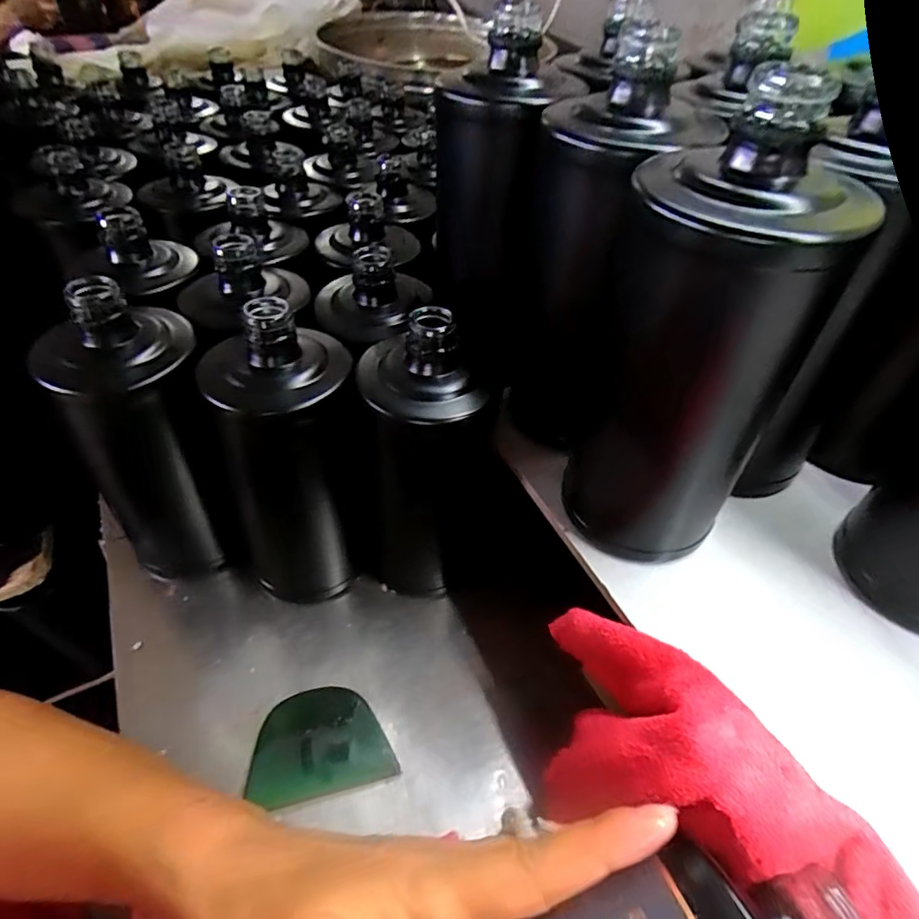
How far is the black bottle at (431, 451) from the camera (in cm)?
33.7
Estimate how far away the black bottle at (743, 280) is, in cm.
23.8
